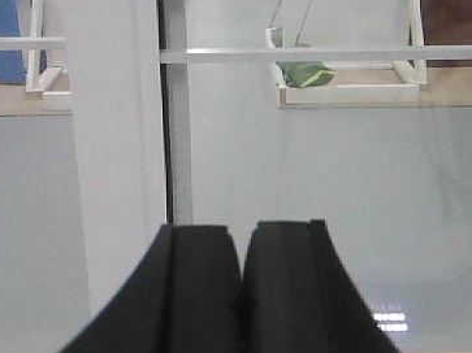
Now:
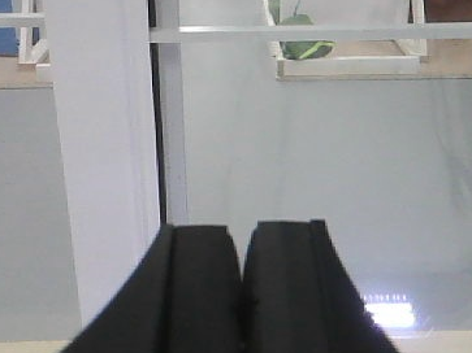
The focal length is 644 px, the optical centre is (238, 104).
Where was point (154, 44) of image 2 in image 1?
[163, 65]
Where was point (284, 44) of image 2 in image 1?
[286, 72]
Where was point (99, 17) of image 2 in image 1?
[112, 43]
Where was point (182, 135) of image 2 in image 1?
[189, 156]
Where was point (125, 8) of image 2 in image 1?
[137, 35]
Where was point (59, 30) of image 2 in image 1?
[73, 55]
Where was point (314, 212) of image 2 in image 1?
hidden
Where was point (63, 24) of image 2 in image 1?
[77, 49]
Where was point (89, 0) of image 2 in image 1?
[102, 27]
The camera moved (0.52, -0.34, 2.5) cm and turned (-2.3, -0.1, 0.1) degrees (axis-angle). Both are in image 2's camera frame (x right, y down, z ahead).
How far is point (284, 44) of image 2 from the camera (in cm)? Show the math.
Match in image 1: (286, 72)
Lens distortion: small
Corrected for the turn = (286, 72) rotated by (2.3, 0.1, -0.1) degrees = (287, 46)
Disparity in x = 287 - 284 = 3 px, too small to triangulate
Depth by eye ≈ 50.9 cm
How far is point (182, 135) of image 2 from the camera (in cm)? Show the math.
Match in image 1: (189, 156)
Lens distortion: small
Corrected for the turn = (189, 156) rotated by (2.3, 0.1, -0.1) degrees = (190, 130)
Disparity in x = 190 - 182 = 8 px, too small to triangulate
Depth by eye ≈ 53.6 cm
